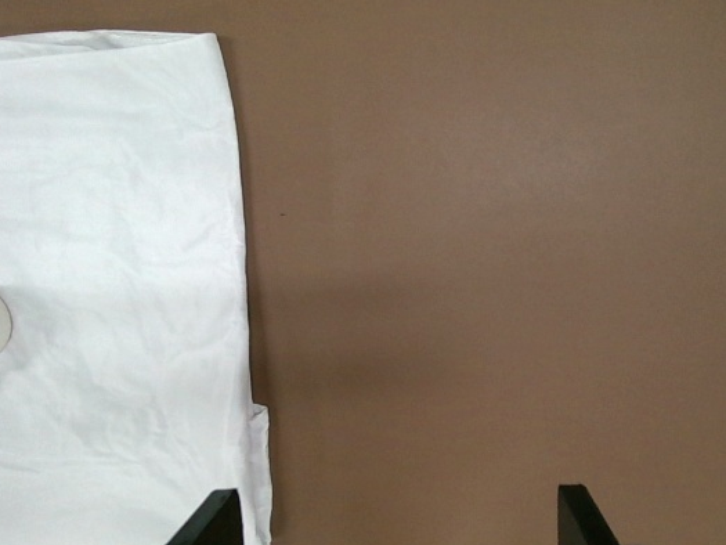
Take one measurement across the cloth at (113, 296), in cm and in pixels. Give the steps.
Physical size: about 27.6 cm
Edge pixels: (0, 296), (246, 296)
Size in the image = 246 - 0 = 246 px
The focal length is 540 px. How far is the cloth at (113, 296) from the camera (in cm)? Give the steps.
Depth = focal length * physical size / size in the image = 540 * 27.6 / 246 = 60.6 cm
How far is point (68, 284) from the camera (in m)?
0.595
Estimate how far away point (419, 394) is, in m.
0.626
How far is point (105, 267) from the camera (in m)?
0.594
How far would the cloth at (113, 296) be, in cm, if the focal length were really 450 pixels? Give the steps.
Depth = focal length * physical size / size in the image = 450 * 27.6 / 246 = 50.5 cm
